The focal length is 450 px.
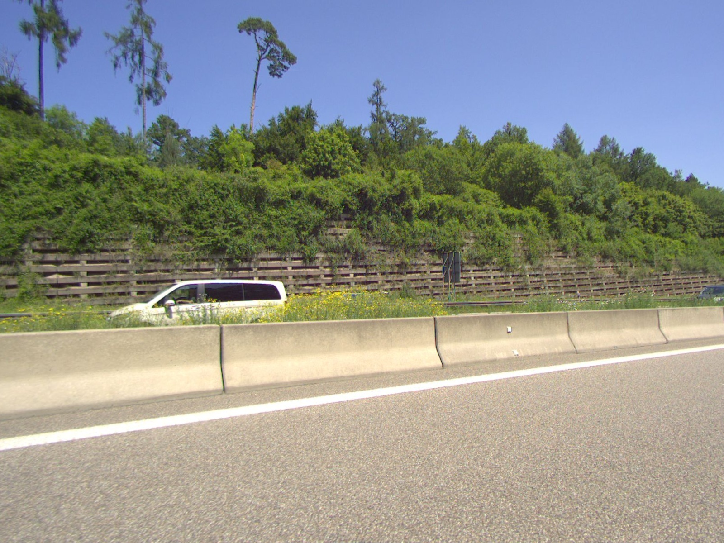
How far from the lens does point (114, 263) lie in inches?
995

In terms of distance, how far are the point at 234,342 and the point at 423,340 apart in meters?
3.08

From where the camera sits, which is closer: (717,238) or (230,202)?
(230,202)

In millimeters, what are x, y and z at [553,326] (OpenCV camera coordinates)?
(3884, 1086, 9019)

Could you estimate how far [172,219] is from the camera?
2746cm

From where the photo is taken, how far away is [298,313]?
7132mm

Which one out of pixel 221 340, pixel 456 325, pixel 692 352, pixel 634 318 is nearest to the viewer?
pixel 221 340

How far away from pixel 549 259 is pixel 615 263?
11.5 metres

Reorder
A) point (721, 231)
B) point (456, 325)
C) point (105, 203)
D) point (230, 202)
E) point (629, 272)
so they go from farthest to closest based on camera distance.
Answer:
point (721, 231) > point (629, 272) > point (230, 202) > point (105, 203) > point (456, 325)

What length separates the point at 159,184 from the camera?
89.3 feet

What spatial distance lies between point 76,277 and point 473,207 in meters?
31.5

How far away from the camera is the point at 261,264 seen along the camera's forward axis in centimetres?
2989

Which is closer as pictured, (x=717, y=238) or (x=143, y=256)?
(x=143, y=256)

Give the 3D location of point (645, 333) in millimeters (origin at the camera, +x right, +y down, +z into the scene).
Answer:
(6738, 1409, 10520)

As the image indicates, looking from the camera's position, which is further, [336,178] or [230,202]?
[336,178]

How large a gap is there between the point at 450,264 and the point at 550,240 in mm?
16935

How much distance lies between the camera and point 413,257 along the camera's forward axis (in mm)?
36070

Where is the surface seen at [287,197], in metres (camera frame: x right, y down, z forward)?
(-5.29, -5.09, 31.84)

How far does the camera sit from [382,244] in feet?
115

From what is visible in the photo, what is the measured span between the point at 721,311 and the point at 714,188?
266 ft

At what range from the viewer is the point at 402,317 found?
23.5ft

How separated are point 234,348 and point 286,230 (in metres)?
25.6

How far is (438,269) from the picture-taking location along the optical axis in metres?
37.2
